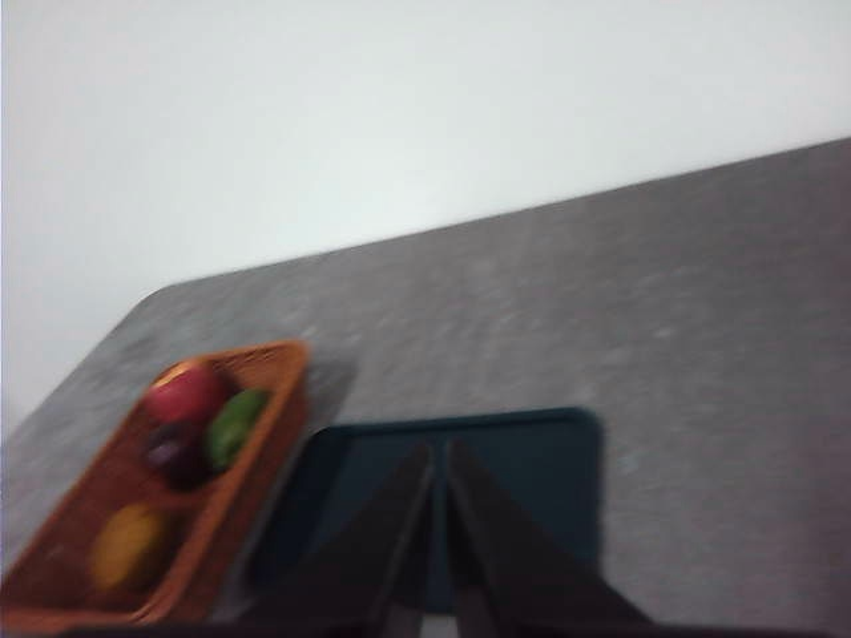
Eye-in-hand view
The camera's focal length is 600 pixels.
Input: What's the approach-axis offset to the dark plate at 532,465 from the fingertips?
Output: 265 mm
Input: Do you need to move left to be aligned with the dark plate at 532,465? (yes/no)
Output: no
